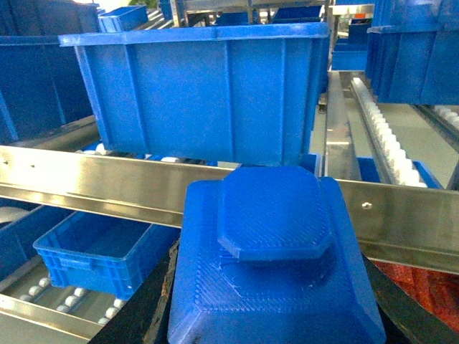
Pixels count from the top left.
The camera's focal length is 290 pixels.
how far the large blue bin at (x=220, y=93) from the deep blue bin at (x=105, y=258) 0.637 m
nearer the camera? the large blue bin at (x=220, y=93) or the deep blue bin at (x=105, y=258) the large blue bin
What would you say the width of the large blue bin at (x=220, y=93) is? 0.168 m
